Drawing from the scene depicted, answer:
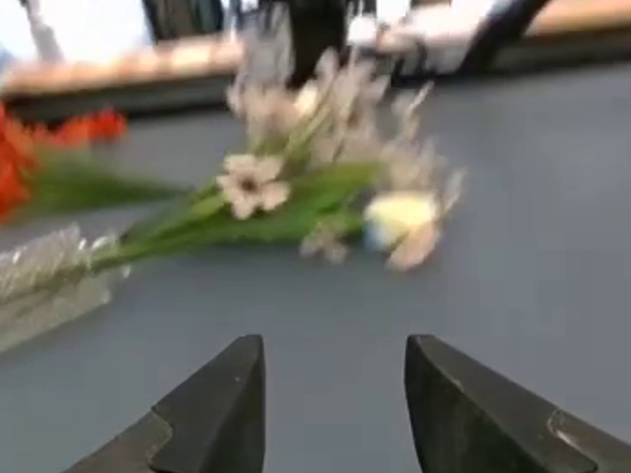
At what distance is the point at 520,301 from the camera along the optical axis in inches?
13.67

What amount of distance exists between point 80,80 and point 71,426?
16.79 inches

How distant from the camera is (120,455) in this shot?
62 millimetres

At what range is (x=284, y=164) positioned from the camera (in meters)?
0.367

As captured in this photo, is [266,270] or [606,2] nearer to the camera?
[266,270]

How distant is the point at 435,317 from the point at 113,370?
190mm

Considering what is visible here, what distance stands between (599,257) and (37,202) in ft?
1.349

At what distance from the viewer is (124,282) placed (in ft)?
1.293

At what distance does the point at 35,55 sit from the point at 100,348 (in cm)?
321.1

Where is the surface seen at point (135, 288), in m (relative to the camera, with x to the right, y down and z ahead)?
(-0.121, 0.035, 0.388)

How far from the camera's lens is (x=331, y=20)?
0.528 meters

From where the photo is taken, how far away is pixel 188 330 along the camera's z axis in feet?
1.161

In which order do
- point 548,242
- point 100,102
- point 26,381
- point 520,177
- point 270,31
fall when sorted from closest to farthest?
point 26,381
point 548,242
point 520,177
point 100,102
point 270,31

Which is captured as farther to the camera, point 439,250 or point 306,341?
point 439,250

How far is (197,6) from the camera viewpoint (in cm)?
185.4

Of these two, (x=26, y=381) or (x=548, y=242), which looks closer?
(x=26, y=381)

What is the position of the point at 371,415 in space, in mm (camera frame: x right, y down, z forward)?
(28, 91, 297)

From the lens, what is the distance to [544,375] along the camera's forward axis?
30.6 centimetres

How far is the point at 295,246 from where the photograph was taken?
1.330ft

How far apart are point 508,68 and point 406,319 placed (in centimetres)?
31.7

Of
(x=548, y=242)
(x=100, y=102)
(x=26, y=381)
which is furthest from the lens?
(x=100, y=102)

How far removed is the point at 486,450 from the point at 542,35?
0.585m

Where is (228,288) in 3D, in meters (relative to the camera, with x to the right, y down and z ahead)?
(-0.057, 0.034, 0.379)
